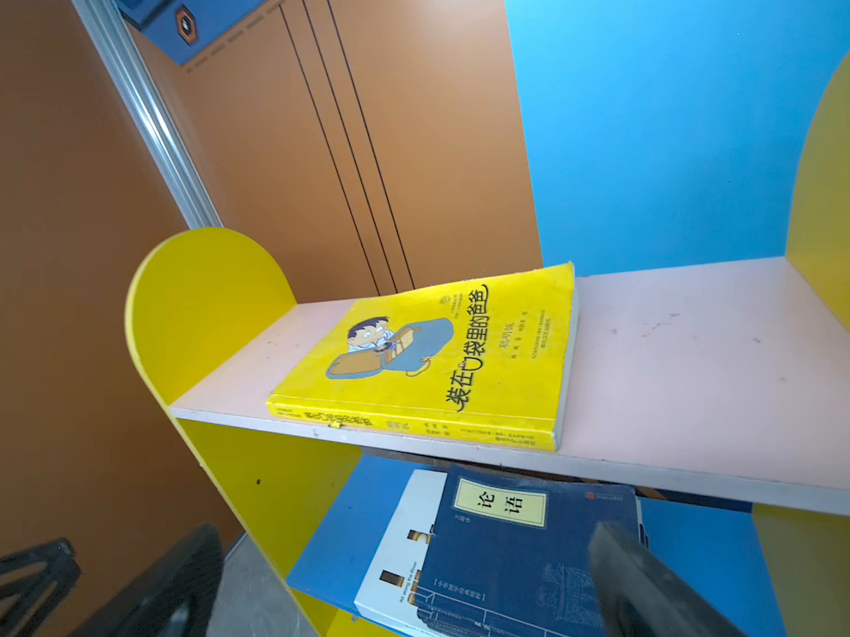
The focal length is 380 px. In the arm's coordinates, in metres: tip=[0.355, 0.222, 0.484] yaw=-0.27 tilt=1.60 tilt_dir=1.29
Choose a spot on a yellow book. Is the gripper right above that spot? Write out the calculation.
Yellow book: at (432, 360)
Where the gripper would land: below the image
Offset right in the image: about 0.008 m
Offset up in the image: about 0.163 m
Image right, in the arm's axes = (cos(yaw), sin(yaw)) = (cos(-0.27), sin(-0.27)) = (0.964, -0.267)
Image up, in the arm's axes = (-sin(yaw), cos(yaw)) = (0.267, 0.964)
Move = offset right * image right + offset up * image up = 0.008 * (0.964, -0.267) + 0.163 * (0.267, 0.964) = (0.051, 0.155) m
Target = tip + move = (0.355, 0.222) + (0.051, 0.155) = (0.406, 0.377) m
Distance to move = sqrt(0.051^2 + 0.155^2) = 0.163 m
Lined up (within 0.02 m)? 0.163 >= 0.02, so no
